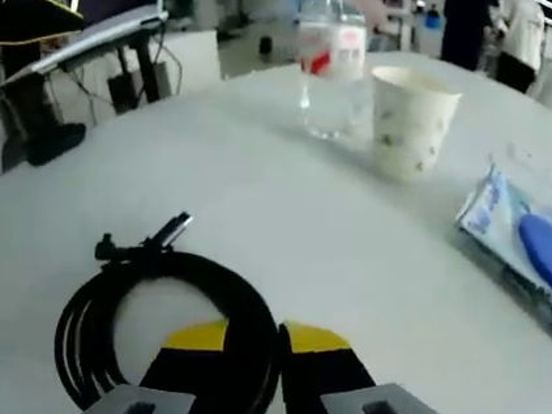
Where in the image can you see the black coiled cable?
[159,332]

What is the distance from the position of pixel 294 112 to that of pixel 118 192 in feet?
0.71

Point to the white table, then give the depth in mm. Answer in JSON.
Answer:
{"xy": [225, 193], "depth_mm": 201}

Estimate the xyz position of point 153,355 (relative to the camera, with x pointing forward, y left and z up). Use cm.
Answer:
(10.7, 5.6, -7.1)

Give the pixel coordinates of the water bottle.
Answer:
[333,47]

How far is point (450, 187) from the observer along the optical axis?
0.654ft

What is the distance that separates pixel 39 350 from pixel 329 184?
8.94 inches

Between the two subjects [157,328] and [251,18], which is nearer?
[157,328]

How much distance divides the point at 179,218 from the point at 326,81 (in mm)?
167

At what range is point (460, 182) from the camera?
205 mm

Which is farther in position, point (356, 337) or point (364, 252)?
point (364, 252)

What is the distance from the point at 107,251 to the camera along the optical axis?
0.456ft

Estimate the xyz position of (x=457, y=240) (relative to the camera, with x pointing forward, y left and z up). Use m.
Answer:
(0.155, -0.122, -0.023)

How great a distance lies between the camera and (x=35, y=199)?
0.21 m

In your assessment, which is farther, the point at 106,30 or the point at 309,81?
the point at 106,30

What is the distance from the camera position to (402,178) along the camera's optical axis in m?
0.20

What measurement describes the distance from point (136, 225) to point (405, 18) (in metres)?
3.52

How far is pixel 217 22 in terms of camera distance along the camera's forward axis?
4.20 meters

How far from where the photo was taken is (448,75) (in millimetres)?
557

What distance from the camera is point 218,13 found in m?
4.09
